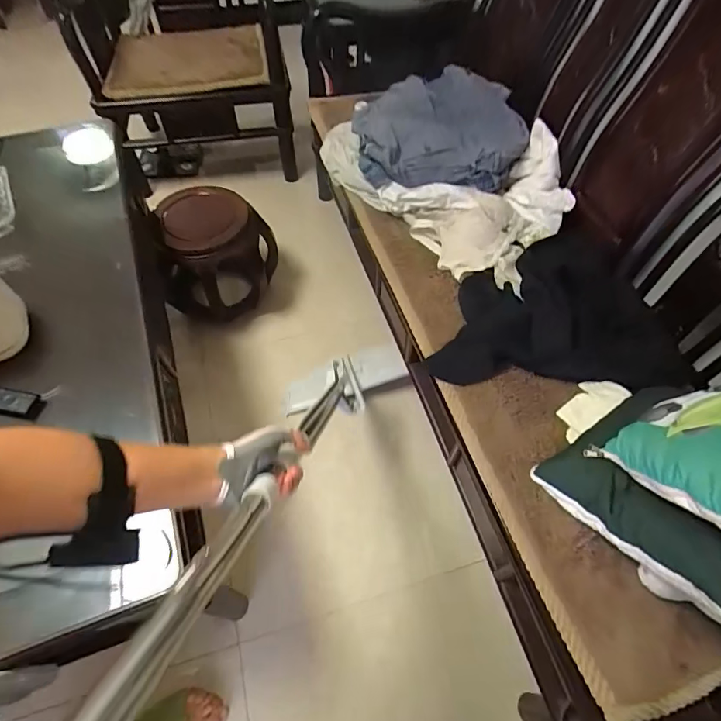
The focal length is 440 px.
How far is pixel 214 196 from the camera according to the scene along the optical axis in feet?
4.488

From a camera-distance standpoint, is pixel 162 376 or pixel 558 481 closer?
pixel 558 481

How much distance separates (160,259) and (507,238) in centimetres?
97.8

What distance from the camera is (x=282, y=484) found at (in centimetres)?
49.0

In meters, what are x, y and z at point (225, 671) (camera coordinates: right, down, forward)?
(-0.301, 0.696, 0.986)

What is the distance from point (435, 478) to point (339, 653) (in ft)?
1.615

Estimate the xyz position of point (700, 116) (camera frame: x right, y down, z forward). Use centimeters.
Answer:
(66.1, -47.4, 85.7)

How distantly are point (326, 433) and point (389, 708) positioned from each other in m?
0.662

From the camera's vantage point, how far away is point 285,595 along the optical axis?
1.080 meters

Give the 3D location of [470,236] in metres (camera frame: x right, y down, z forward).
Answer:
(0.271, -0.307, 1.088)

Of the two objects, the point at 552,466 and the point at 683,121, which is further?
the point at 683,121

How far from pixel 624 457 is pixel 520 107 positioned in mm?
1054

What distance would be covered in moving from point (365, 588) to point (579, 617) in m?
0.544

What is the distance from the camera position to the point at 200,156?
224.4 centimetres

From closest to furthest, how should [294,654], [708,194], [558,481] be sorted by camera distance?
[558,481] → [708,194] → [294,654]

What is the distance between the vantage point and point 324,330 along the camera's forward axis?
1.470 meters

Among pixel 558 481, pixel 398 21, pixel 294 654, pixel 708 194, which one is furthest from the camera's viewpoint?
pixel 398 21

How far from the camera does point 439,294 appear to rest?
104.4 cm

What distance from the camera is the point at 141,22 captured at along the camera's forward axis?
72.43 inches

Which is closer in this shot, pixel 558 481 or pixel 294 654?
pixel 558 481

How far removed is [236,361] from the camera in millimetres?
1463

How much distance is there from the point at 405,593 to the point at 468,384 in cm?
56.0

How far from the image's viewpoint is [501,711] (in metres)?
0.983
